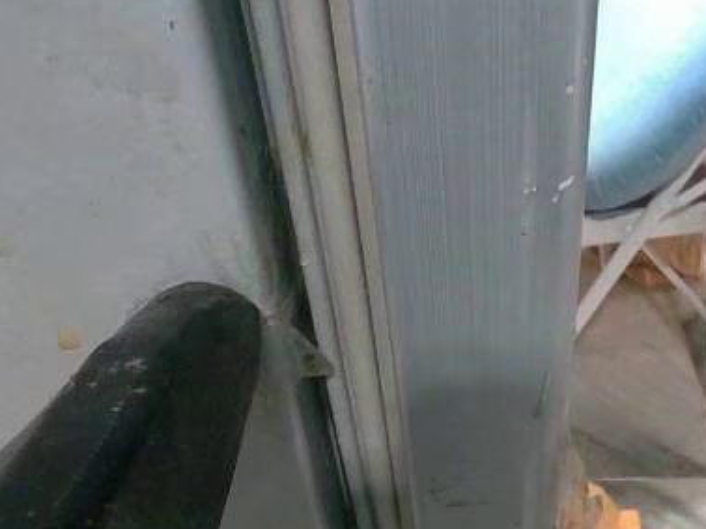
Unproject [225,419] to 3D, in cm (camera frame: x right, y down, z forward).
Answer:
(-1.5, 1.8, 9.2)

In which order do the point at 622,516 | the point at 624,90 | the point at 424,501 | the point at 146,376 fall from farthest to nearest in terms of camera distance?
the point at 622,516, the point at 624,90, the point at 424,501, the point at 146,376

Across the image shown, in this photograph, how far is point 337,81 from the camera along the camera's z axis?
8.9cm

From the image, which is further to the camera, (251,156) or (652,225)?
(652,225)

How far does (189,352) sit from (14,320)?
0.04m

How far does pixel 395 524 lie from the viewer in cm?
14.0

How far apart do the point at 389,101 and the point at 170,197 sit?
0.03m

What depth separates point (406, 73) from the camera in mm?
89

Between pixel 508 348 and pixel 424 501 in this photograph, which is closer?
pixel 508 348

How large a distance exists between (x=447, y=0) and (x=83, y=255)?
5.7 centimetres

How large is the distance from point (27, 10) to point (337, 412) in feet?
0.22

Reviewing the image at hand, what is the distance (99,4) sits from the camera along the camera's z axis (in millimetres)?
87

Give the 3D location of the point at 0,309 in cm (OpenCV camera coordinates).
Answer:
(-4.8, 0.6, 11.1)

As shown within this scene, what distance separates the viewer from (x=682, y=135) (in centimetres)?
72.5

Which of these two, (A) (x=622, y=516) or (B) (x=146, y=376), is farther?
(A) (x=622, y=516)

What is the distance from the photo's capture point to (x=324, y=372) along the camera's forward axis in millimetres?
112

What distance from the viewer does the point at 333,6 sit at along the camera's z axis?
8.3 cm

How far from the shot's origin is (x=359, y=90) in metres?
0.09

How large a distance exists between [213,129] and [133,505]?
45 mm

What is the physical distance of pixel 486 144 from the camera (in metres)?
0.09

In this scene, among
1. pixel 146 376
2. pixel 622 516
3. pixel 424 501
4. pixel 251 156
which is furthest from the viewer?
pixel 622 516

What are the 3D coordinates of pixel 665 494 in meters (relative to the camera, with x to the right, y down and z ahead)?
(0.411, 0.303, 0.945)

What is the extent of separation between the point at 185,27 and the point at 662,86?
2.431 ft
